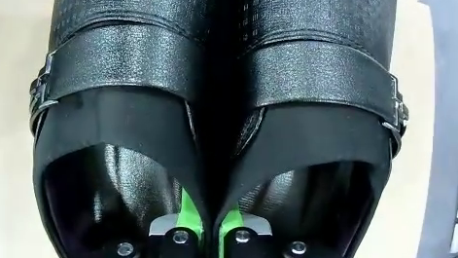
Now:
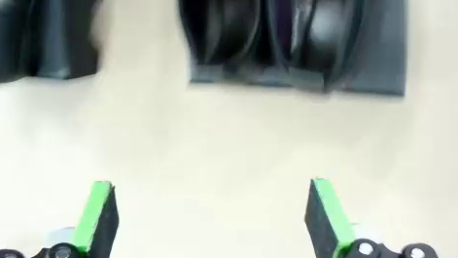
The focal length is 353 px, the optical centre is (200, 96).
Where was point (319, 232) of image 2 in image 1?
on the gripper
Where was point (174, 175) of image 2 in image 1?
out of view
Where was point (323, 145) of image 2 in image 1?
out of view
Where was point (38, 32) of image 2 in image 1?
out of view
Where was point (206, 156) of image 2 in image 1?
out of view
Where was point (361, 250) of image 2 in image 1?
on the gripper
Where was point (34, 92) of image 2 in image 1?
out of view
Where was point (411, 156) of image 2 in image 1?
out of view
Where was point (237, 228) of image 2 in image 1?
out of view
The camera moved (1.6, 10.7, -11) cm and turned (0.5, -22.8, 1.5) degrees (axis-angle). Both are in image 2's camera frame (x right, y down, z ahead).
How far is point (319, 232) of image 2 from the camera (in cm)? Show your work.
Same point in image 1: it moves with the camera, so can't triangulate
Depth by eye ≈ 11.7 cm
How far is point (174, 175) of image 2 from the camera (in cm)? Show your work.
Same point in image 1: out of view, so can't triangulate
Depth by eye ≈ 42.7 cm
